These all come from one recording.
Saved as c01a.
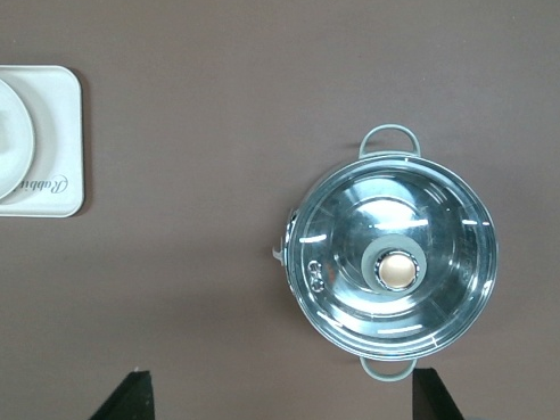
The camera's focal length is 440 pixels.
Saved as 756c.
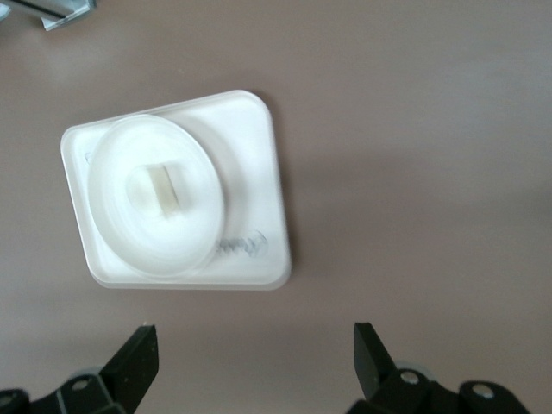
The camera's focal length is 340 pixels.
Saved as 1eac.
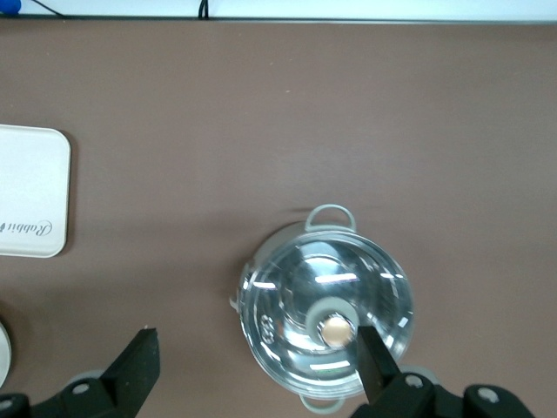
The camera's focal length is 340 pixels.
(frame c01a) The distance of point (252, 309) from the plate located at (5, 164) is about 43cm.
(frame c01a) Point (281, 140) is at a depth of 64cm.
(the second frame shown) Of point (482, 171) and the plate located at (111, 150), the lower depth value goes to point (482, 171).
